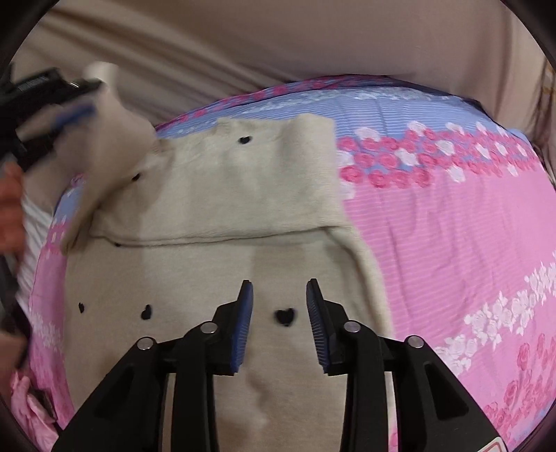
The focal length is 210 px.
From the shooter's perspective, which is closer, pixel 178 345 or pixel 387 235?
pixel 178 345

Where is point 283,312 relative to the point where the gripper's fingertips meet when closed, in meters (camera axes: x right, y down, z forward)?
(0.002, 0.038, 0.058)

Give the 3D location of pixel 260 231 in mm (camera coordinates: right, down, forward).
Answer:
(-20, 0, 224)

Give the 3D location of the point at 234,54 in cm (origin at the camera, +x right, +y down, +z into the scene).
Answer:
(-8.6, -33.9, 29.9)

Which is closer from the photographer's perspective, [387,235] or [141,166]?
[387,235]

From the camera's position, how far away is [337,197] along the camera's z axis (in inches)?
8.61

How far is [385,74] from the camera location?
32.9cm

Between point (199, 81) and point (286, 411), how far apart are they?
1.840 ft

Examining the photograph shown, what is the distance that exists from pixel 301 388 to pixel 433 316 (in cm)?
14.6

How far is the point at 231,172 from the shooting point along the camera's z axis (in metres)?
0.288

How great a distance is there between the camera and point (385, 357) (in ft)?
0.212

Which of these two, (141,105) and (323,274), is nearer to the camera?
(323,274)

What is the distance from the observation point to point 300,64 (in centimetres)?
33.7

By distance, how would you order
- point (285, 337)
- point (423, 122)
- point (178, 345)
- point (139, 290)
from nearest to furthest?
point (178, 345)
point (285, 337)
point (139, 290)
point (423, 122)

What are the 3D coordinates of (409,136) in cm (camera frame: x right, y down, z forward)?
(21.6, -15.7, 28.2)

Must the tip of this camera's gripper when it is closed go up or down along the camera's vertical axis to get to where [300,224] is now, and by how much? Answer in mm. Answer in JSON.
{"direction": "up", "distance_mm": 43}

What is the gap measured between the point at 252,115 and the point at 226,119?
51mm

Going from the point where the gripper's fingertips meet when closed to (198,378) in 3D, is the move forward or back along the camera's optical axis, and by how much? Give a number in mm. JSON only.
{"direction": "back", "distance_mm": 77}

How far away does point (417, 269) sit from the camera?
190 millimetres

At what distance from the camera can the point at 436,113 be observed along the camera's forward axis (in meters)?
0.299

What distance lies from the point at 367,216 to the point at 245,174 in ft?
0.544

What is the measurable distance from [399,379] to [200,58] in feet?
1.632

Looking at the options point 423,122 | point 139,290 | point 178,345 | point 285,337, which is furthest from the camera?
point 423,122

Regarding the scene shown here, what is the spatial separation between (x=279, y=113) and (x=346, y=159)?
0.165 m

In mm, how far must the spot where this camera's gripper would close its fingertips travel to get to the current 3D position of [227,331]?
54

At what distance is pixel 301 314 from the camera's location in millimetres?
186

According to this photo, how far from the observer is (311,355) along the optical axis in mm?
164
